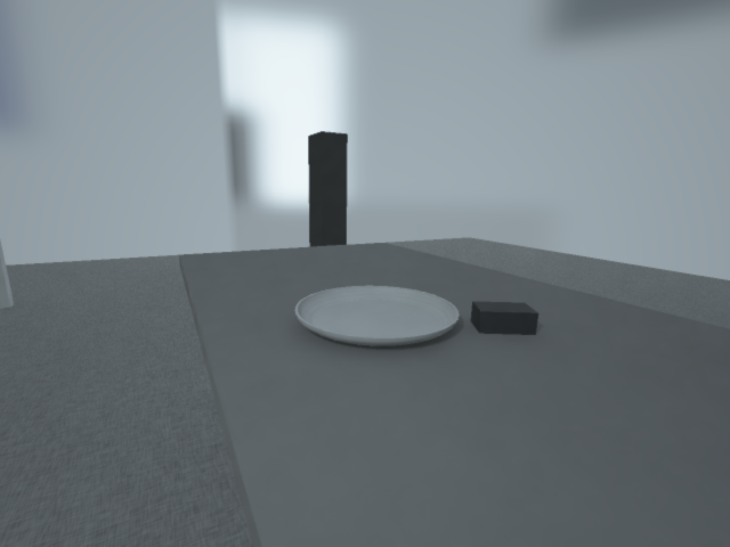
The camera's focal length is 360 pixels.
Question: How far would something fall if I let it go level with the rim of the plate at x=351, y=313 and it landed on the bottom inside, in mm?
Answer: Roughly 16 mm.

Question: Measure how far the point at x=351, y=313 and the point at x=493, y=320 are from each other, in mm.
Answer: Roughly 174 mm.

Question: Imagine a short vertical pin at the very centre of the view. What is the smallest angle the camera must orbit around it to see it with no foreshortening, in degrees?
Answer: Roughly 13°.

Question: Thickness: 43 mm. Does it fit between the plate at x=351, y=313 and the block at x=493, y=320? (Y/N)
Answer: N.

